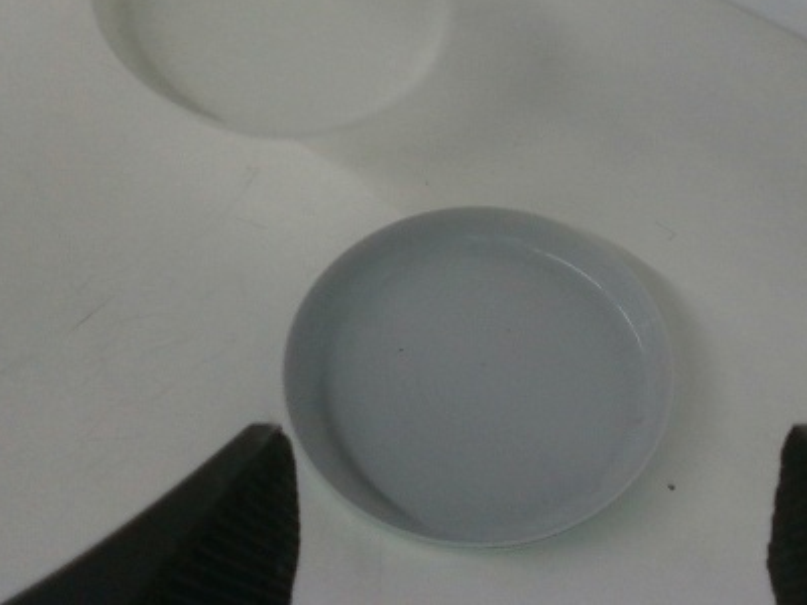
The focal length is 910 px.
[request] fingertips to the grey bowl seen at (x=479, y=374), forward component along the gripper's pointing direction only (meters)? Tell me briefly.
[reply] About 0.293m along the axis.
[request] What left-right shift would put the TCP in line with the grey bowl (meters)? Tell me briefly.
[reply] 0.013m left.
